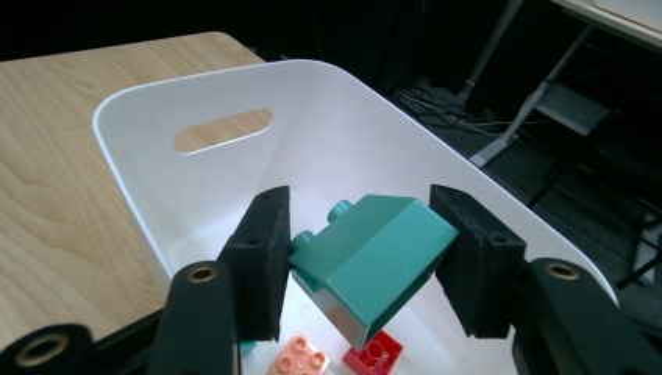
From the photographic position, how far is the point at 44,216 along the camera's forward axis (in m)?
0.286

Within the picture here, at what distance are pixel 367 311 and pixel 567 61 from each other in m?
1.799

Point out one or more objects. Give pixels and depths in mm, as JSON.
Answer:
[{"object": "white bin", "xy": [156, 117], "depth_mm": 214}, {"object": "red block", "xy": [375, 355], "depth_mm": 246}]

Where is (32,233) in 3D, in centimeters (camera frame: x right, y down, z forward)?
(-24.2, 3.7, 27.3)

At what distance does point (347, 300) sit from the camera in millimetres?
70

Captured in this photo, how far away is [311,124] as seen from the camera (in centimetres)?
29.8

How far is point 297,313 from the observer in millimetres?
274

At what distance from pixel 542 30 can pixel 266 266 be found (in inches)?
78.15

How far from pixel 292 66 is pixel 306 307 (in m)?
0.193

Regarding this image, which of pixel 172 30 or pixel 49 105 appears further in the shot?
pixel 172 30

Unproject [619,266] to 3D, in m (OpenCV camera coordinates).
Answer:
(1.166, 0.319, 1.361)

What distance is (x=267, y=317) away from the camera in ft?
0.231

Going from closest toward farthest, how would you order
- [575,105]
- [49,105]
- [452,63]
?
[49,105] < [575,105] < [452,63]

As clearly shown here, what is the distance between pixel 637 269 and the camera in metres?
1.278

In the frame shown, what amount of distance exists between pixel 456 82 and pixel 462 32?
295mm

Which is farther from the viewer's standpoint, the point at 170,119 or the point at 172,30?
the point at 172,30

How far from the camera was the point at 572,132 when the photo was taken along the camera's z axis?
66.54 inches

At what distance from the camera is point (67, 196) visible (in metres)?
0.303
